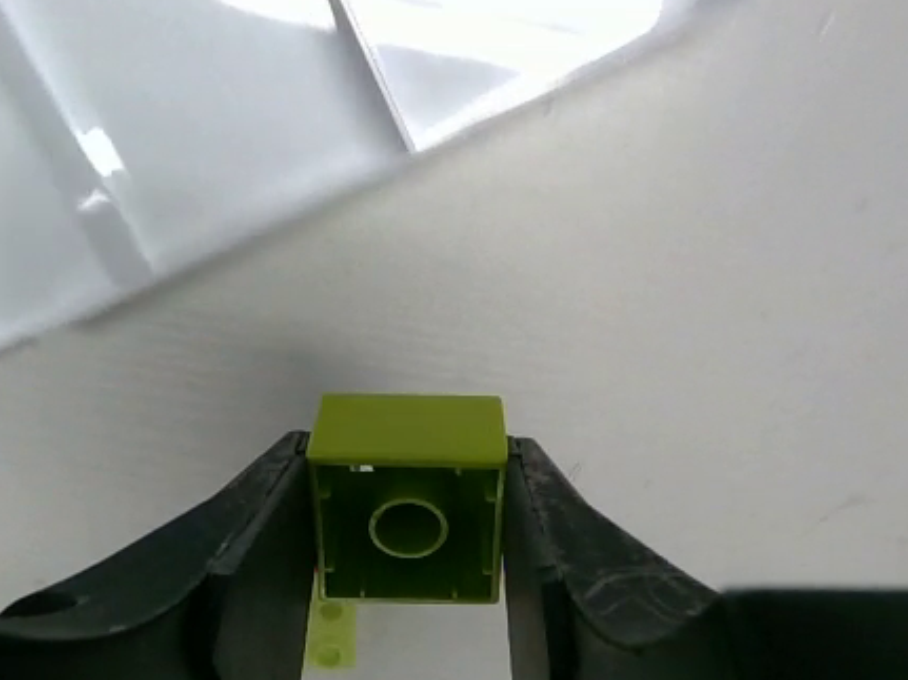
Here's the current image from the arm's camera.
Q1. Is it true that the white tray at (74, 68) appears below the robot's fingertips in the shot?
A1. no

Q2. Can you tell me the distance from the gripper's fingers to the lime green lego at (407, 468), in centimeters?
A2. around 1.4cm

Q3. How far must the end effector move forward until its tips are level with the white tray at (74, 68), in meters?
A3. around 0.111m

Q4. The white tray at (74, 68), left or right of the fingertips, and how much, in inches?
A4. left: 3.6in

